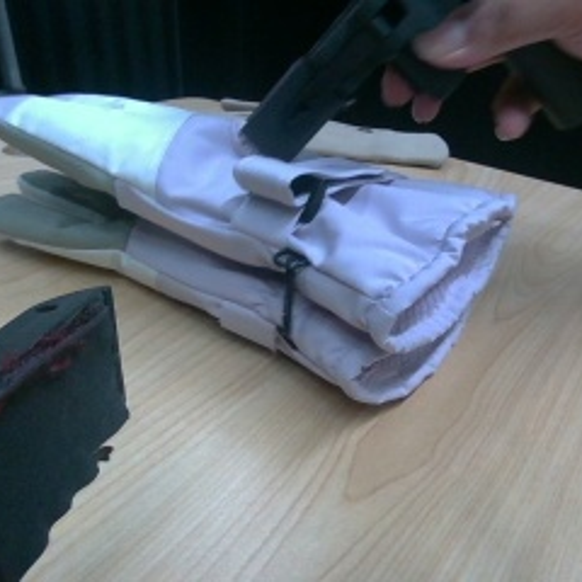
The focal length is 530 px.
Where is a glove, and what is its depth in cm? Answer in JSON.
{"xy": [381, 241], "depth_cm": 18.0}
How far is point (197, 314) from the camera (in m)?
0.236
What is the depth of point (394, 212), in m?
0.189
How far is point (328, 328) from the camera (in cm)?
18.5
